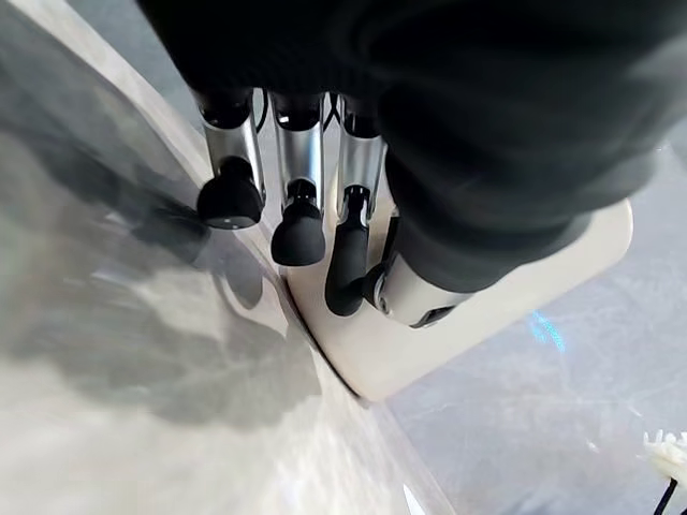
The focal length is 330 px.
depth of the spot at pixel (345, 229)
Round it. 14 centimetres.
Tell me how far into the scene the spot at pixel (73, 35) sits, measured from the camera. Round it. 11 centimetres.
Between the spot at pixel (248, 72) and the spot at pixel (217, 174), which is further from where the shot was taken? The spot at pixel (217, 174).
Which of the two, the spot at pixel (357, 57) or the spot at pixel (81, 103), is further from the camera? The spot at pixel (81, 103).
Tell me how far into the scene the spot at pixel (104, 197) sits, measured from the camera. Round it. 7 centimetres.
